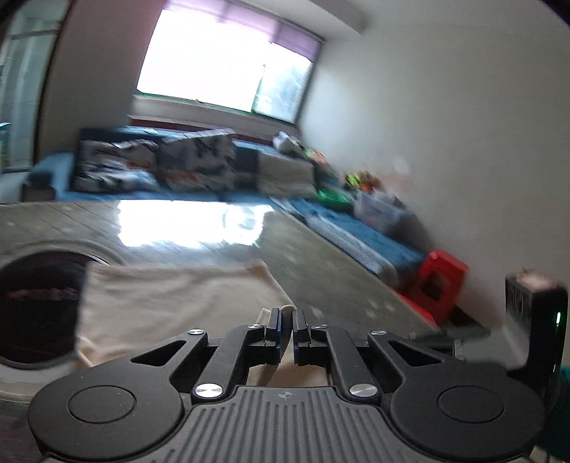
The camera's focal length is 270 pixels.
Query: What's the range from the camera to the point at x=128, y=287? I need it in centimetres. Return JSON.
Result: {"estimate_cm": 31.1}
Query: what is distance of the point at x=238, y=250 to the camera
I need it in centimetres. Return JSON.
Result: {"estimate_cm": 51.8}
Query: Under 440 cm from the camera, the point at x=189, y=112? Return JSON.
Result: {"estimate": true}
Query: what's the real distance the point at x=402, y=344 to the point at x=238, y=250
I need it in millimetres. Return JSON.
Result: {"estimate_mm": 452}
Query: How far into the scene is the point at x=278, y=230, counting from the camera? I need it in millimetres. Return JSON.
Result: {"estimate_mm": 672}
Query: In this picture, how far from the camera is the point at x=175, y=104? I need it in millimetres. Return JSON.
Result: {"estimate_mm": 2249}
